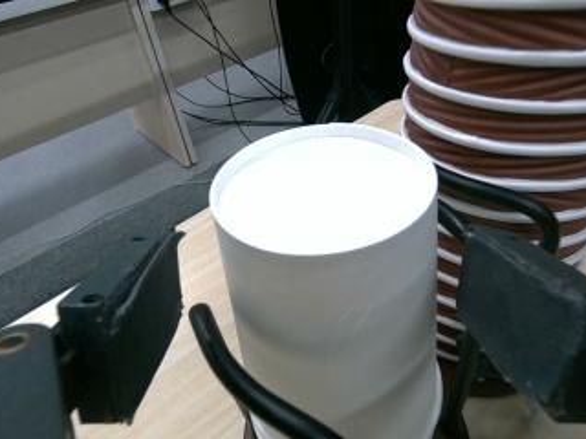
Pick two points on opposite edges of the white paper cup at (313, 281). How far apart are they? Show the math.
Physical size ≈ 4.8 cm
Opposite edges: (227, 283), (434, 279)
Apparent size = √((434 − 227)² + (283 − 279)²) = 207 px
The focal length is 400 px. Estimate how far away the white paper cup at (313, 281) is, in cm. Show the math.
Distance = focal length × physical size / apparent size = 400 × 4.8 / 207 = 9.3 cm
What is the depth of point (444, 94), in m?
0.13
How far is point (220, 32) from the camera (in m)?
1.41
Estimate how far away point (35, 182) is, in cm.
168.1
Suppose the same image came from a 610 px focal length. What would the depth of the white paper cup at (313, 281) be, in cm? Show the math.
Distance = focal length × physical size / apparent size = 610 × 4.8 / 207 = 14.1 cm
